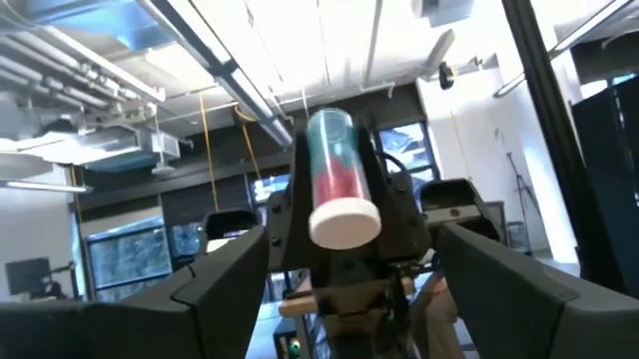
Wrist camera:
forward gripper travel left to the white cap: 1.0 cm
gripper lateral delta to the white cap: Left by 0.2 cm
